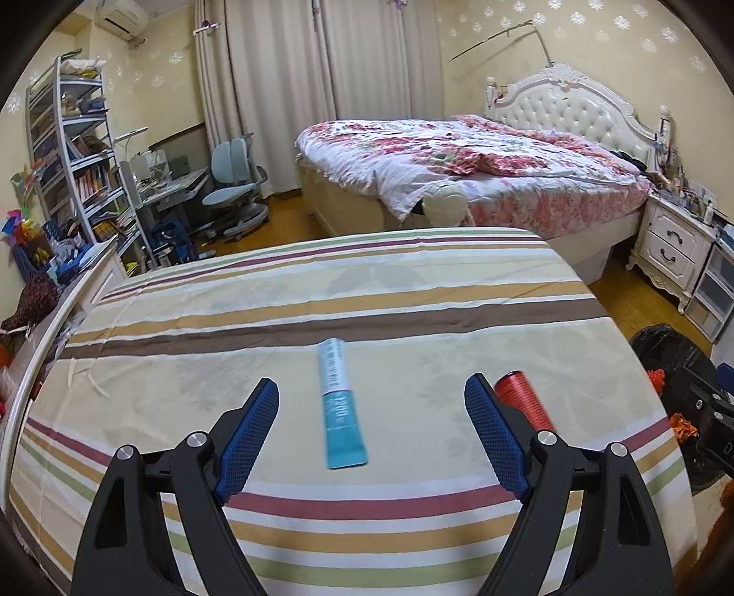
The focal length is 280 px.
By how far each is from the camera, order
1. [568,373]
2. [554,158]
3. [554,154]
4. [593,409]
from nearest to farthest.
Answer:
[593,409], [568,373], [554,158], [554,154]

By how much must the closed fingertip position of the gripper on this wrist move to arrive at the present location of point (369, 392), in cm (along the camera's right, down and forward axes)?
(-0.1, 2.2, 5.4)

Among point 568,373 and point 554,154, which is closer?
point 568,373

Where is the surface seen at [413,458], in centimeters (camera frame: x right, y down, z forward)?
(2.5, 8.7, 14.6)

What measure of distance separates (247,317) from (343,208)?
104.6cm

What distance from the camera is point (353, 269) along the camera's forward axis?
0.304m

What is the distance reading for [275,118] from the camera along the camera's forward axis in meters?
2.058

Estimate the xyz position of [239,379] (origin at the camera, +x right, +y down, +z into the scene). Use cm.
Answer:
(-10.4, 5.7, 20.1)

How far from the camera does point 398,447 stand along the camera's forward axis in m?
0.152

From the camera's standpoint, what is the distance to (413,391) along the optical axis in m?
0.181

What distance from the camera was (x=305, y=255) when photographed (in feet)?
1.124

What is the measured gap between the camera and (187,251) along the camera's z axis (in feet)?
5.191

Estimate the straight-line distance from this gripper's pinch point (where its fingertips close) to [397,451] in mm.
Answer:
56

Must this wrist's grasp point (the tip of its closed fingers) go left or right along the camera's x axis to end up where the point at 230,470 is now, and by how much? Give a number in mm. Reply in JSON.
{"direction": "left", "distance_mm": 39}

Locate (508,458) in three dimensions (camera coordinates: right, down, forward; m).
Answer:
(0.041, 0.045, 0.068)

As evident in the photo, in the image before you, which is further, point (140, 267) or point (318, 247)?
point (140, 267)

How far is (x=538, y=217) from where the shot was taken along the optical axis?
677mm

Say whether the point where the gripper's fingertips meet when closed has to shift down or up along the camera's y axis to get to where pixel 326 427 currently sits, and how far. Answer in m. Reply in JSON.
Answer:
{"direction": "down", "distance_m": 0.039}

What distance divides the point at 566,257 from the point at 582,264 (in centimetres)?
27.6

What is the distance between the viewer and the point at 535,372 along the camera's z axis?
178 millimetres

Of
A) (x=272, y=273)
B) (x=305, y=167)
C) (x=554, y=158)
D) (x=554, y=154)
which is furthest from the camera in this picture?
(x=305, y=167)

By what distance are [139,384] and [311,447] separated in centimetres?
19.5

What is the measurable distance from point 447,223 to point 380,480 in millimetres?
494

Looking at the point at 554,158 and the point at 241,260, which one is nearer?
the point at 241,260

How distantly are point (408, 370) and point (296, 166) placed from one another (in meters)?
2.758

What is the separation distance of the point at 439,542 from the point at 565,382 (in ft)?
0.464

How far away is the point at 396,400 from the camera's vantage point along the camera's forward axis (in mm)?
178
